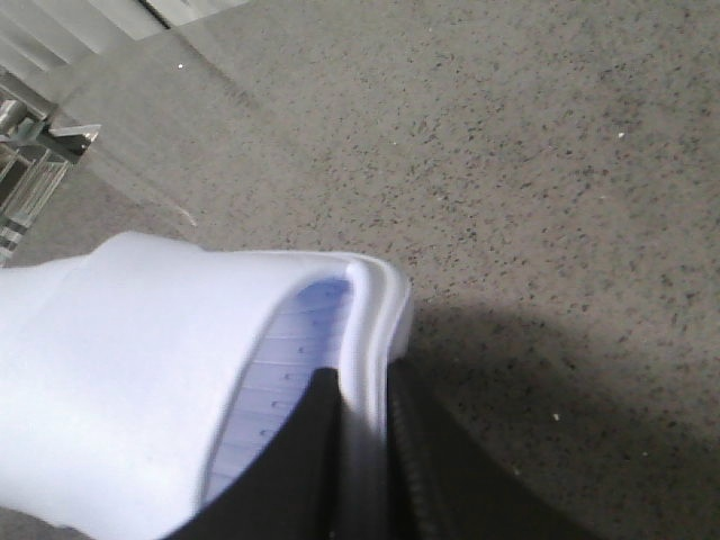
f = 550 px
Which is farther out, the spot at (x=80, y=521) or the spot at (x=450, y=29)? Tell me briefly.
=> Looks like the spot at (x=450, y=29).
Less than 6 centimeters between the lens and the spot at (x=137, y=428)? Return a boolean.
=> false
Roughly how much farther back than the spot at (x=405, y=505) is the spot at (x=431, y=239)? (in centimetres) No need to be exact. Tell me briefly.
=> Roughly 22 centimeters.
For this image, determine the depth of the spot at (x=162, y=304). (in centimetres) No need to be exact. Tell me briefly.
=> 14 centimeters or so.
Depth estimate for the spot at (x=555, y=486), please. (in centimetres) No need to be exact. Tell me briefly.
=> Estimated at 20 centimeters.
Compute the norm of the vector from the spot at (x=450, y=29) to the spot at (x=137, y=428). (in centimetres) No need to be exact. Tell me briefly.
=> 36 centimeters or so.
